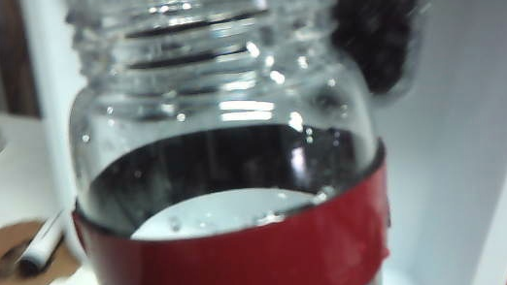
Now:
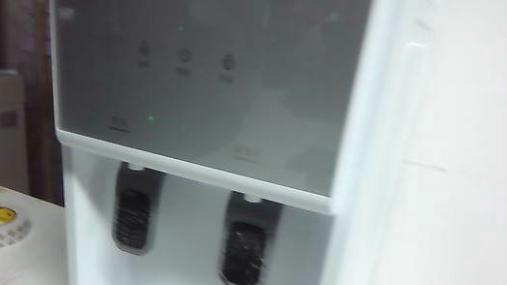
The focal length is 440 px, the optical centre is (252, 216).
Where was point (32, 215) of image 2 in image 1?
[5, 129]
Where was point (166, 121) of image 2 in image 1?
out of view
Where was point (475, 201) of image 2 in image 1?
out of view
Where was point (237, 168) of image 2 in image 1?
out of view
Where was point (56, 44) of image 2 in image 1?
out of view
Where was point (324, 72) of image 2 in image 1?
out of view
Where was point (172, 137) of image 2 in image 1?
out of view
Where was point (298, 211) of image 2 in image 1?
out of view
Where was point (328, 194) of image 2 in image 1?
out of view
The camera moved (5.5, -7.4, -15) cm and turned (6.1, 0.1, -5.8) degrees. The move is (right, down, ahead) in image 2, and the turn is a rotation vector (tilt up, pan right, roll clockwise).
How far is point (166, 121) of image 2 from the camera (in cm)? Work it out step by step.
Match in image 1: out of view, so can't triangulate
Depth ≈ 30.8 cm
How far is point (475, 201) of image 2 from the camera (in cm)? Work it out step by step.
Match in image 1: out of view, so can't triangulate
Depth ≈ 49.0 cm
